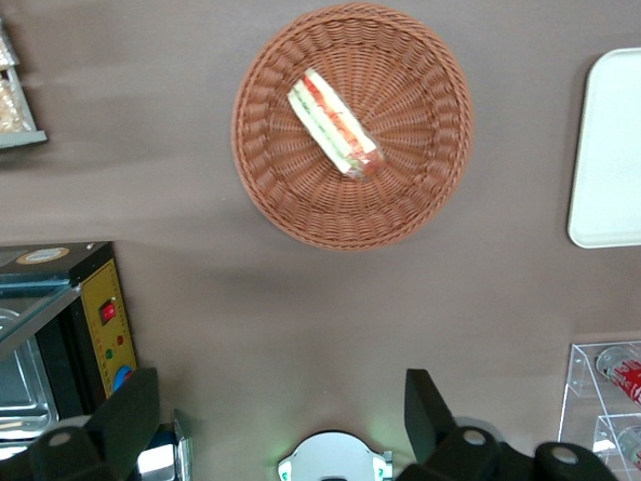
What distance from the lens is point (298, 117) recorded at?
1.769 feet

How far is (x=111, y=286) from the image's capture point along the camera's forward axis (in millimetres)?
589

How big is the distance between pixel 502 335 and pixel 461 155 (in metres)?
0.32

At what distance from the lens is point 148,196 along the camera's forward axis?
58.8 centimetres

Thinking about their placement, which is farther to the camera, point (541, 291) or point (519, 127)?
point (541, 291)

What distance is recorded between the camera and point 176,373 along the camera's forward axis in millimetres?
679

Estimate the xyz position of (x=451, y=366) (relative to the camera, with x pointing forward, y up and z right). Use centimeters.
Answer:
(68.3, -20.6, 21.3)

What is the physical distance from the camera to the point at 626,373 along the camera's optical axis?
0.64 meters

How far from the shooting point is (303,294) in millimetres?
639

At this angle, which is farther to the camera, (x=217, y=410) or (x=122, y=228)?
(x=217, y=410)

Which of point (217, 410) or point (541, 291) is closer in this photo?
point (541, 291)

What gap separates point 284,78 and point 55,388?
1.582 feet

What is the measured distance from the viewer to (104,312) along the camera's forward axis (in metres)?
0.56

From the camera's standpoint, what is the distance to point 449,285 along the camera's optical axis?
638 mm

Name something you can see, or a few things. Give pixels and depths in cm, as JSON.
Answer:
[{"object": "basket", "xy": [422, 181], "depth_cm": 56.4}, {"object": "tray", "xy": [621, 148], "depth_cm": 57.5}]

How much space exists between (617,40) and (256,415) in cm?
75.5

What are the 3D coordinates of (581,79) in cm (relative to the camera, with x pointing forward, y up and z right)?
(54.8, 21.1, 34.1)

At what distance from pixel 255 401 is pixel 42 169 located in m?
0.48
